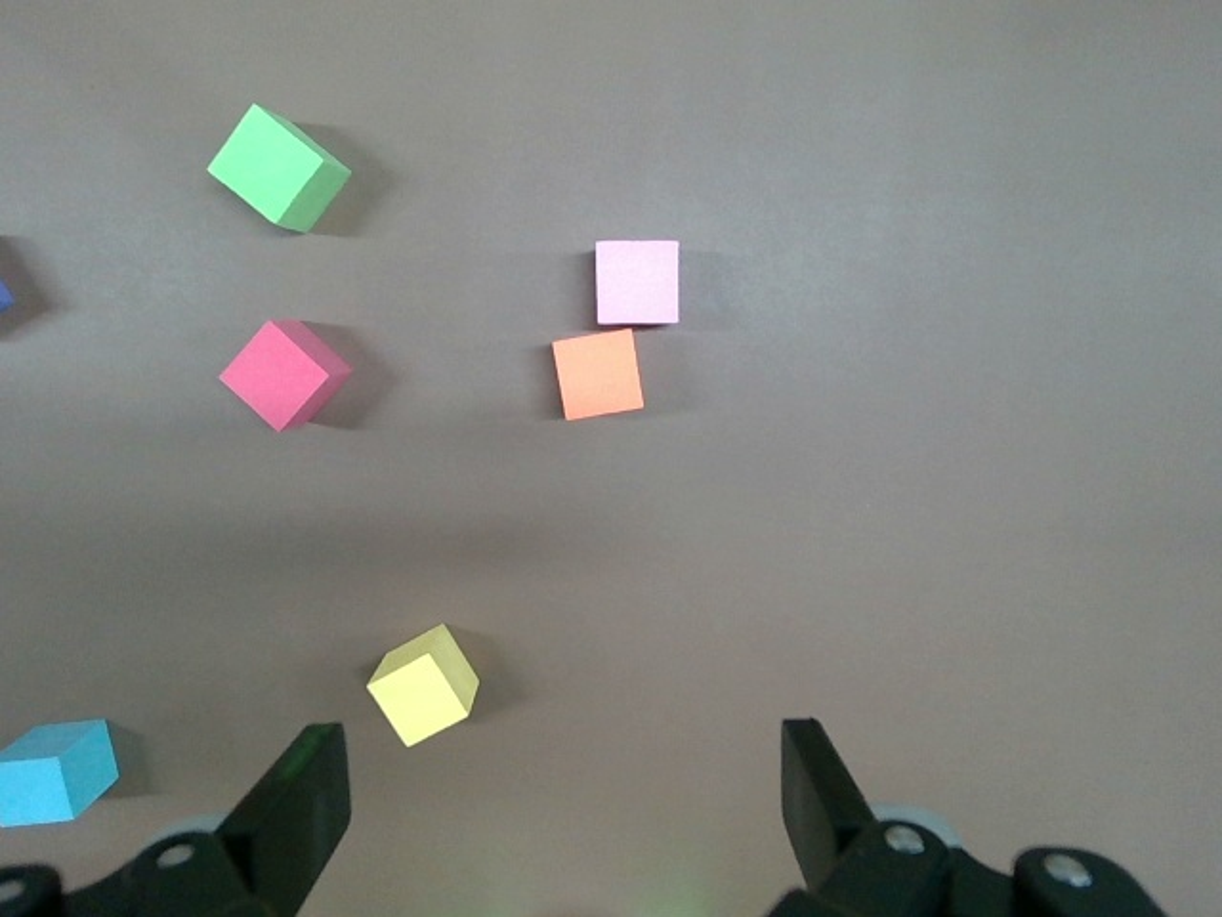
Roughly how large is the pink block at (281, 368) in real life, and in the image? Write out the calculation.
Physical span ≈ 7.0 cm
Endpoints: (250, 340), (321, 406)
Apparent span = √((321 - 250)² + (406 - 340)²) = 97 px
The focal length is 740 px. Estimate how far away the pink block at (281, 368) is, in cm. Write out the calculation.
Distance = focal length · physical span / apparent span = 740 · 7.0 / 97 = 53.4 cm
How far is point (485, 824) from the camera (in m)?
0.686
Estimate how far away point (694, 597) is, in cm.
64.6
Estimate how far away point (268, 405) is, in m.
0.554
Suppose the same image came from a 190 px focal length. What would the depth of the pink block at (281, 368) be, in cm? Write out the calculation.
Distance = focal length · physical span / apparent span = 190 · 7.0 / 97 = 13.7 cm
